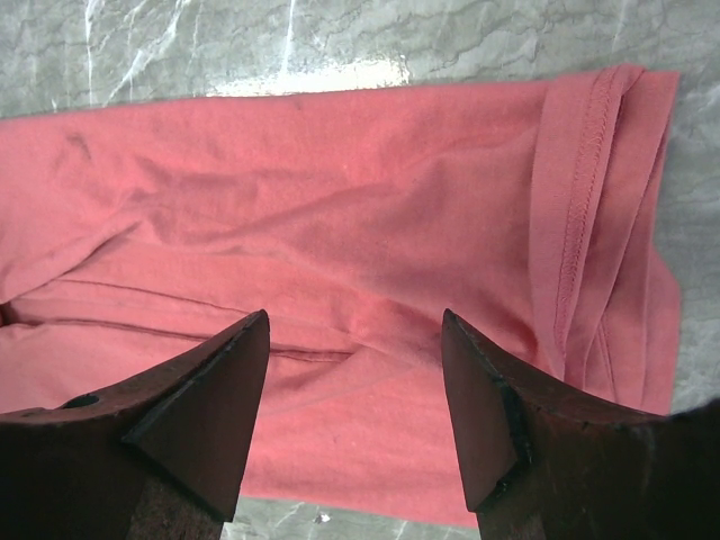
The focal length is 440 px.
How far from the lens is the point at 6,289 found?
28.2 centimetres

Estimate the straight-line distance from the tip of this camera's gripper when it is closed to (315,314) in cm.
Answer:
8.3

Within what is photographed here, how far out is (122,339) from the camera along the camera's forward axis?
27.9cm

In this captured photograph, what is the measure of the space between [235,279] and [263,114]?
8.8 centimetres

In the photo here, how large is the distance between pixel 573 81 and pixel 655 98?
28 millimetres

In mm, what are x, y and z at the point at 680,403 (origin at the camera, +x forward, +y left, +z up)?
(187, -133, -58)

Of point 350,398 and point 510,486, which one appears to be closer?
point 510,486

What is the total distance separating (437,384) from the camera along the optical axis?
22.0cm

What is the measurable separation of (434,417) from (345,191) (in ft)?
0.41

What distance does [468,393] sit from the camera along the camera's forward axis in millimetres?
105

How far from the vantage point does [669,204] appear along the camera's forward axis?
164 millimetres

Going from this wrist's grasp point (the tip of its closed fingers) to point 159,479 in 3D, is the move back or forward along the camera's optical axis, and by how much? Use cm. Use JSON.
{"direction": "back", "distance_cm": 7.7}

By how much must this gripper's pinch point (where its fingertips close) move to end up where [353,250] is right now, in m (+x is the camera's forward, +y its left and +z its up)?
(0.060, 0.002, 0.027)

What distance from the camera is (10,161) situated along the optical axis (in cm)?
25.8

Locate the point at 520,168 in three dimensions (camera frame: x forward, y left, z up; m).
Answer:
(0.175, -0.060, 0.040)

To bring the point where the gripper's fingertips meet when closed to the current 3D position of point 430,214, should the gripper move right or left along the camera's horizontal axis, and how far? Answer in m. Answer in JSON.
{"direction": "right", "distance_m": 0.032}

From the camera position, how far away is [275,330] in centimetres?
24.1

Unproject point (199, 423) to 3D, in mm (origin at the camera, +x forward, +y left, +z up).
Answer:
(90, 34, -32)

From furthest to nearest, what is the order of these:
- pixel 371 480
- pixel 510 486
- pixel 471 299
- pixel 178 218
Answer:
1. pixel 371 480
2. pixel 178 218
3. pixel 471 299
4. pixel 510 486

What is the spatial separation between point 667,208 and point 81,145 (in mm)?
282

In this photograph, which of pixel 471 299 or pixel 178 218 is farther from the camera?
pixel 178 218

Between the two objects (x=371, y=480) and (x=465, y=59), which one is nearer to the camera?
(x=465, y=59)

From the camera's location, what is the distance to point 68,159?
24.4 cm

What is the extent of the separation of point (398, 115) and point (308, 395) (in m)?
0.15

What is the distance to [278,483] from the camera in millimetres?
280

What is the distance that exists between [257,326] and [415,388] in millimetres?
118

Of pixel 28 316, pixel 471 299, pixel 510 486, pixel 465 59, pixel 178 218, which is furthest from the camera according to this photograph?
pixel 28 316
